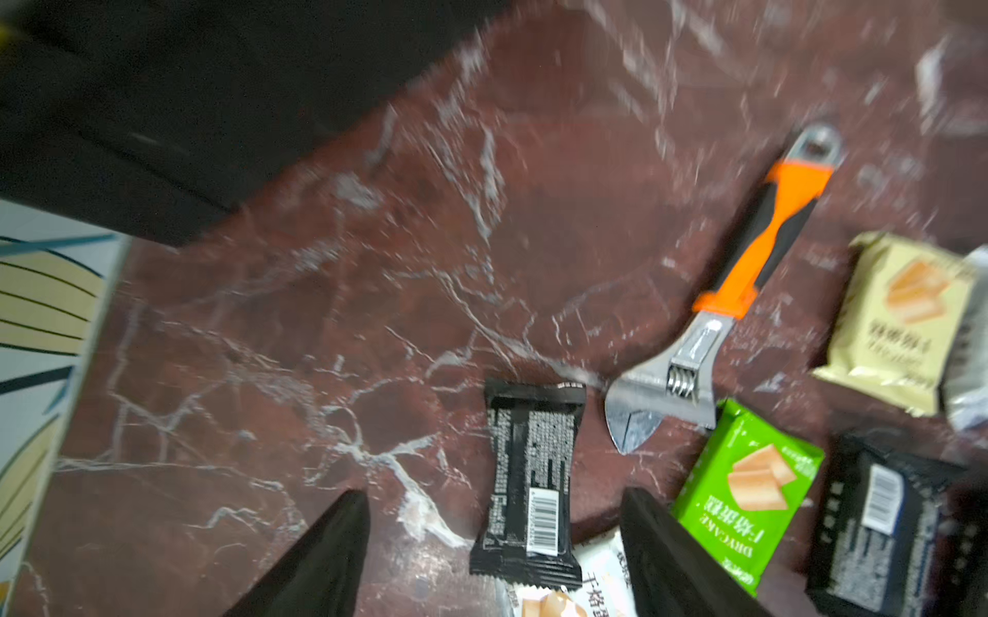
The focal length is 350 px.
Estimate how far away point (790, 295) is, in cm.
19.4
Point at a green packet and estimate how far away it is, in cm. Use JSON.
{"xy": [744, 497], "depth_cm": 17.0}
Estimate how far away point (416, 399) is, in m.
0.20
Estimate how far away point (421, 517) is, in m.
0.19
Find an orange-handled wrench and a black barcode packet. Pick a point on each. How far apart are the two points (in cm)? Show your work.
Orange-handled wrench: at (750, 268), depth ~ 18.3 cm
Black barcode packet: at (526, 482), depth ~ 17.5 cm
Offset across the image ~ 15.7 cm
Depth offset = 18.3 - 17.5 = 0.8 cm
Distance = sqrt(offset across the image**2 + depth offset**2) = sqrt(15.7**2 + 0.8**2) = 15.7 cm
